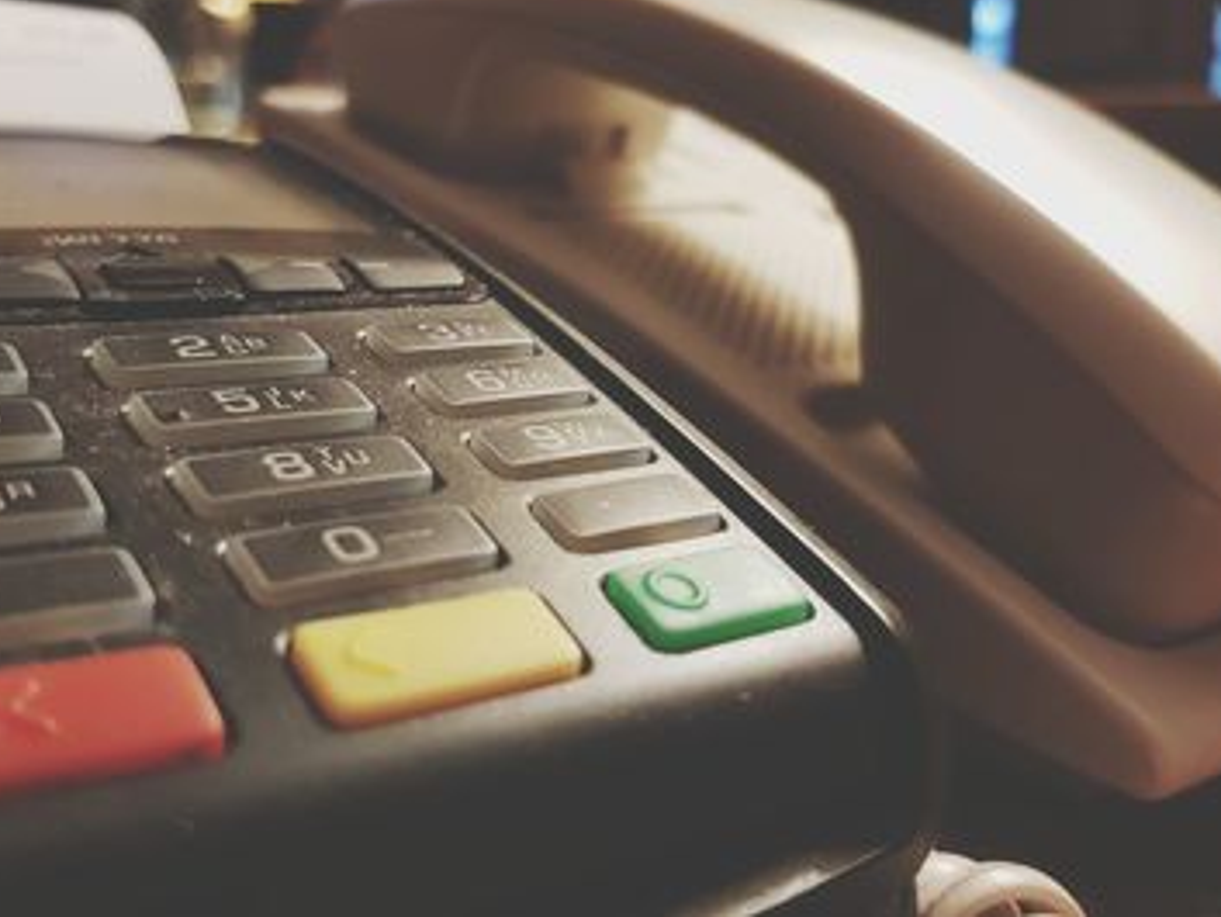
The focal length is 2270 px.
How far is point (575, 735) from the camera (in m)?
0.12
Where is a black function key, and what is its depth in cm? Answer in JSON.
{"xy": [5, 603], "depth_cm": 12.0}
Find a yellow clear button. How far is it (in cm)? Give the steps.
Pixel: (430, 655)
Edge pixels: (299, 673), (572, 638)
Apparent size = √((572 − 299)² + (673 − 638)²) = 275 px
True size ≈ 1.5 cm
Depth = focal length × true size ÷ apparent size = 2270 × 1.5 ÷ 275 = 12.4 cm
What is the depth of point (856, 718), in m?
0.14
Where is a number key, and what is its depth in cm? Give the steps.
Pixel: (357, 555)
Edge pixels: (230, 569), (492, 541)
Apparent size = √((492 − 230)² + (569 − 541)²) = 263 px
True size ≈ 1.5 cm
Depth = focal length × true size ÷ apparent size = 2270 × 1.5 ÷ 263 = 12.9 cm
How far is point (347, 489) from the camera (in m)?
0.14
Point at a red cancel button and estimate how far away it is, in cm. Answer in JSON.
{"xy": [60, 724], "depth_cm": 11.4}
